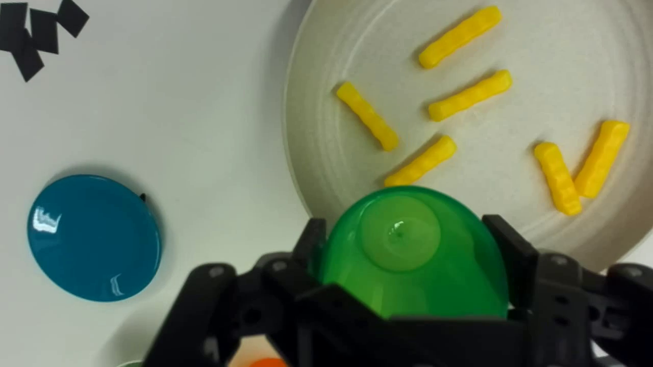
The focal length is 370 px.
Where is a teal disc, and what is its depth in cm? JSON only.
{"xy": [94, 238], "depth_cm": 27.6}
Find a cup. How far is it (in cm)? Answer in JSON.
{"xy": [400, 231], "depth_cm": 14.6}
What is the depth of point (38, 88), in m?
0.26
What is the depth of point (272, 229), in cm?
27.6
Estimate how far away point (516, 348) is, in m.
0.08
